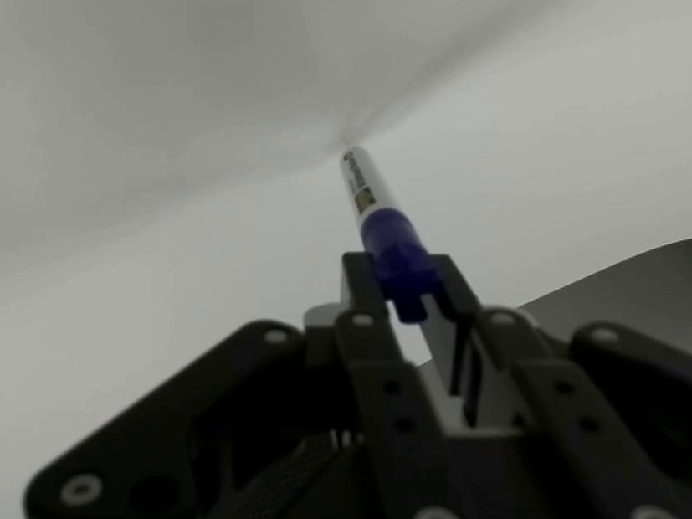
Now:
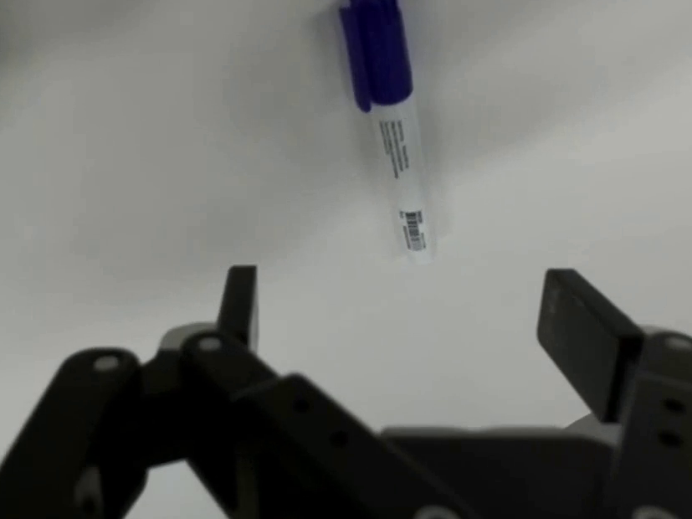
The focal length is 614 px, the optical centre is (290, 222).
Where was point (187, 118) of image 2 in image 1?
[68, 1]
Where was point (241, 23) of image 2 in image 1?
out of view
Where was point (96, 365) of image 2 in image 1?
on the gripper
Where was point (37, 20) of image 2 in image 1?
out of view
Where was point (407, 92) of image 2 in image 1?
moved
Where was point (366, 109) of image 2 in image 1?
moved
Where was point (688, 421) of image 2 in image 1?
on the gripper
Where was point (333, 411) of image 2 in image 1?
on the gripper
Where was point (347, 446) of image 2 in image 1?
on the gripper
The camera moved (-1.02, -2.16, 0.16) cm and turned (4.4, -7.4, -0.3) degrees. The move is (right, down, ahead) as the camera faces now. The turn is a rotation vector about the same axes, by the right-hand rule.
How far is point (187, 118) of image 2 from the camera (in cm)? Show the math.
Match in image 1: (68, 1)
Lens distortion: small
Without the rotation = (68, 1) rotated by (-4.4, 7.4, 0.3) degrees = (159, 59)
Shift in y = 59 - 118 = -59 px
Pixels from centre = 59 - 222 = -163 px
Depth = (focal length * move down - pixels from centre * move ahead) / shift = (614 * (-2.16) - (-163) * 0.16) / (-59) = (-1326.24 - (-26.08)) / (-59) = -1300.16 / (-59) = 22.0 cm
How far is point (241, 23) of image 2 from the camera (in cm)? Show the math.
Match in image 1: out of view, so can't triangulate
Depth by eye: about 19.6 cm
